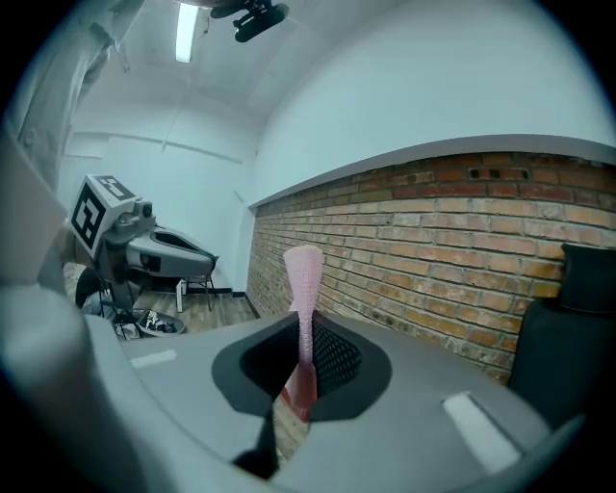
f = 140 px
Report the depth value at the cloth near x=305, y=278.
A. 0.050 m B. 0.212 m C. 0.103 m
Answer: C
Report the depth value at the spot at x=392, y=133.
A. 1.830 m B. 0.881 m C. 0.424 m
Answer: C
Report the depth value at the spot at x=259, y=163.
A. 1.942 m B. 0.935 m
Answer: A
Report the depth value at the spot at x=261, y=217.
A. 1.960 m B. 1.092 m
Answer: A
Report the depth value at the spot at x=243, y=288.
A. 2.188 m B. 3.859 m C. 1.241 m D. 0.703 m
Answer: A
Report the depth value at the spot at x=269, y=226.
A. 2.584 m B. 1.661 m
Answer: B
